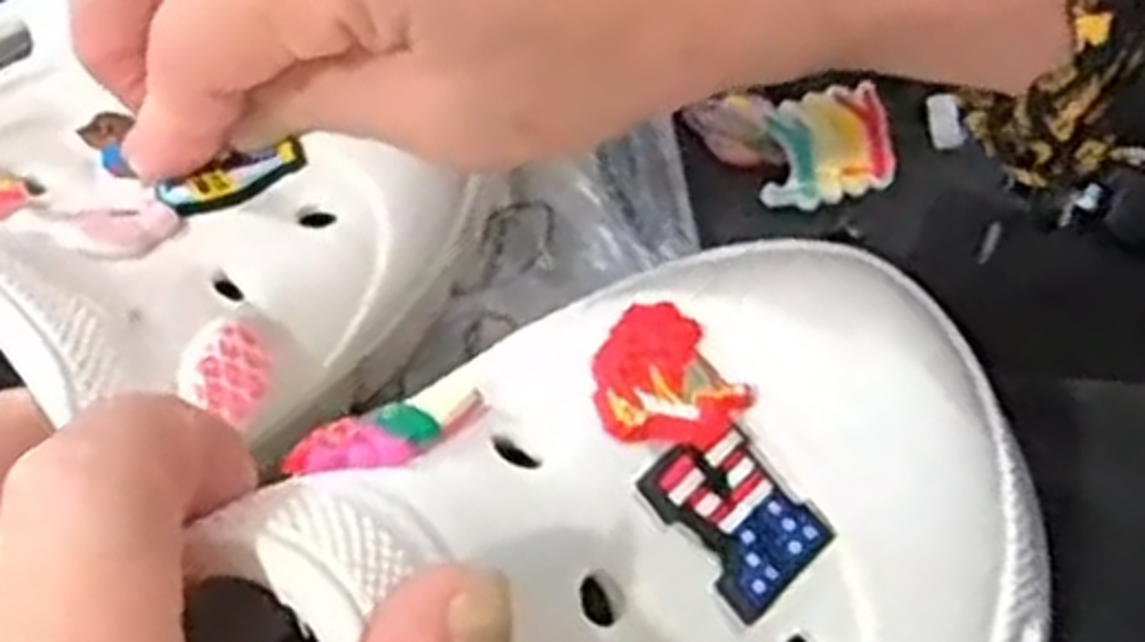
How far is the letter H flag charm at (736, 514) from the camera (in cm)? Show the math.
Opposite edges: (671, 446), (792, 588)
Physical span ≈ 2.7 cm
Span in the image = √((792 - 671)² + (588 - 446)²) = 187 px
Focal length ≈ 1490 px
Depth = focal length × physical span / span in the image = 1490 × 2.7 / 187 = 21.5 cm
